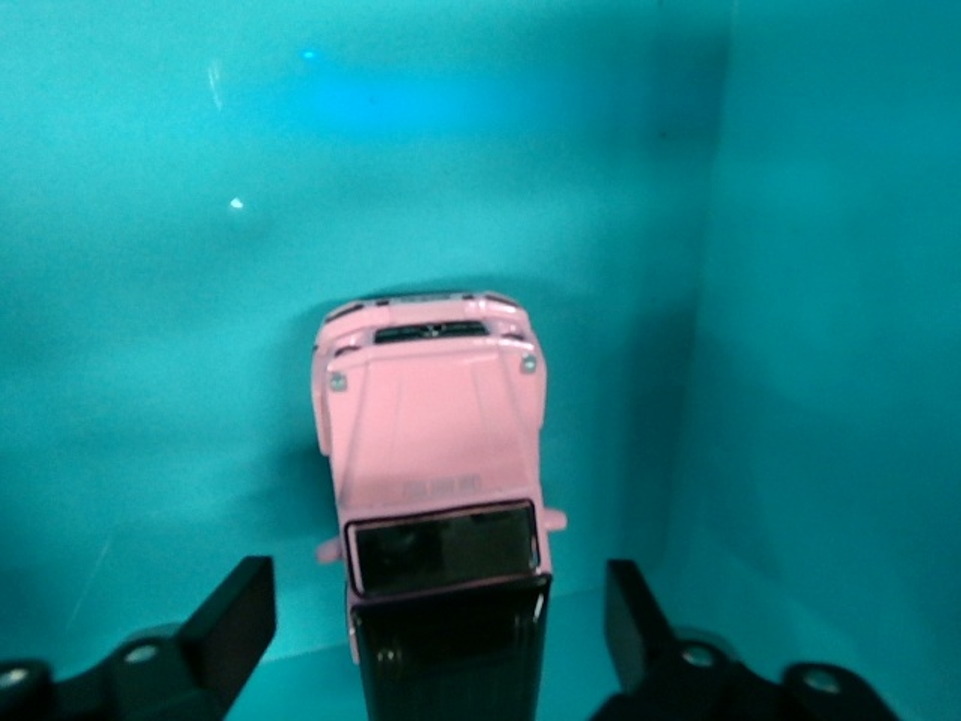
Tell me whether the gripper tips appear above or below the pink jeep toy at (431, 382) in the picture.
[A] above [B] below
[B] below
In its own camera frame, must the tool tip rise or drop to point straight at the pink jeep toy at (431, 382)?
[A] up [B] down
[A] up
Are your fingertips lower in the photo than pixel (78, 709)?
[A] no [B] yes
[A] no
